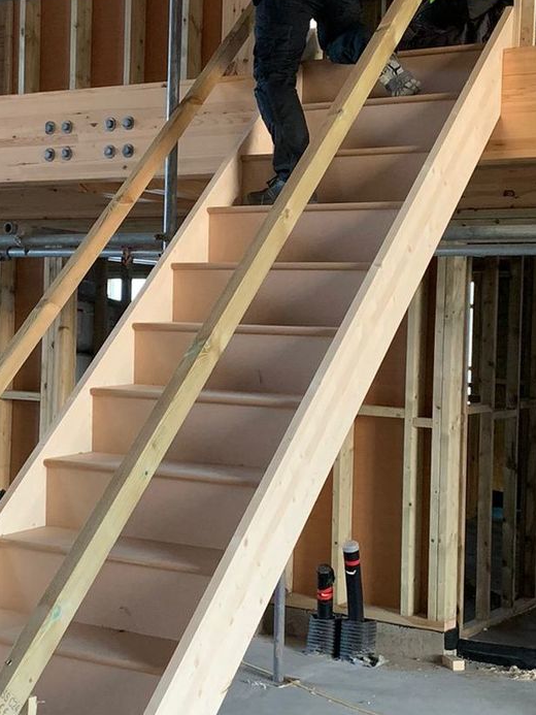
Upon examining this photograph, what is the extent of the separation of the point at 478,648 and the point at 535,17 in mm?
3927

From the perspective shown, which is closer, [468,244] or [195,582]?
[195,582]

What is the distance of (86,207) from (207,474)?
4907mm

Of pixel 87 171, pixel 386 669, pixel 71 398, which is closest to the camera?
pixel 71 398

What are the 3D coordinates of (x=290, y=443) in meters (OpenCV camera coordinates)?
(0.06, 0.25, 3.55)

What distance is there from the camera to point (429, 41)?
6124 mm

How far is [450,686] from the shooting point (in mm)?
6940

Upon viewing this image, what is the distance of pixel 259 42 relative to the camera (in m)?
5.07

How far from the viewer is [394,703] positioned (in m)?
6.57

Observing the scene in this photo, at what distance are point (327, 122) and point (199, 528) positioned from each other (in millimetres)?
1394

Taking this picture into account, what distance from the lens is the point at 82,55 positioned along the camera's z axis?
330 inches

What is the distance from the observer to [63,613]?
9.22 feet

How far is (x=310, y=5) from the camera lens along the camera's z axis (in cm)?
512

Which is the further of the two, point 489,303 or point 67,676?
point 489,303

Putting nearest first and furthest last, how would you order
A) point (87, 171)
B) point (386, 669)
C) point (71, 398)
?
point (71, 398) → point (87, 171) → point (386, 669)

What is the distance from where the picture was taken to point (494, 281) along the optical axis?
26.8 feet

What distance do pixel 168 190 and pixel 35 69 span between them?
3.46 meters

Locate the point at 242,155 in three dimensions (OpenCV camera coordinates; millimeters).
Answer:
(-111, -868, 5232)

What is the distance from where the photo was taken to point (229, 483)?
393cm

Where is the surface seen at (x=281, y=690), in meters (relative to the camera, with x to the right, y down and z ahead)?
(0.07, 1.83, 6.72)

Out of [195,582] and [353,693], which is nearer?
[195,582]

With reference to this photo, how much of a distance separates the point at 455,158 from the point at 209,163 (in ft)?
5.15

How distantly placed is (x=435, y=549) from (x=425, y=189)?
12.2 feet
